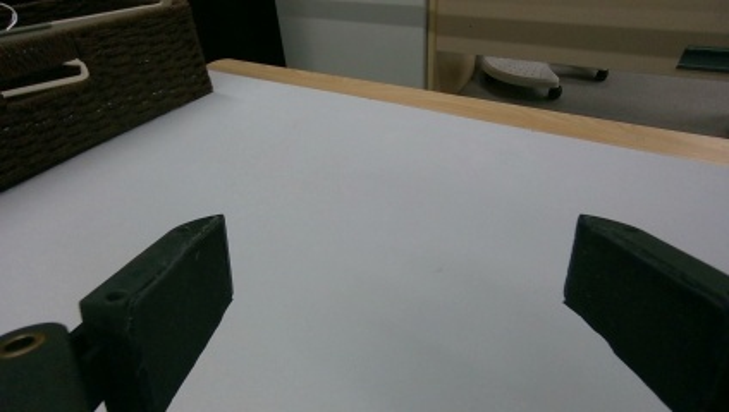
Of point 710,102 and point 569,210, the one farther from the camera is point 710,102.
The picture puts point 607,72 at a depth of 1834 mm.
Point 437,182 appears at a camera distance of 333 mm.
In this image, the depth of point 30,217 is roughly 341 mm.
The distance between the lens and point 112,157 is 416 mm.
